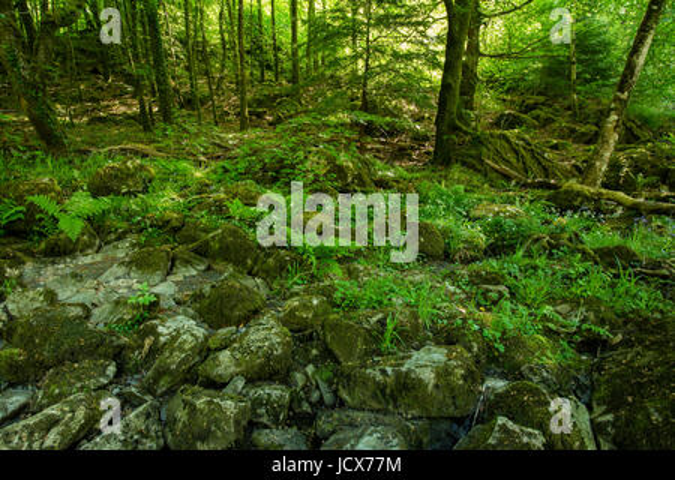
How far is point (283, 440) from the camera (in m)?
2.064
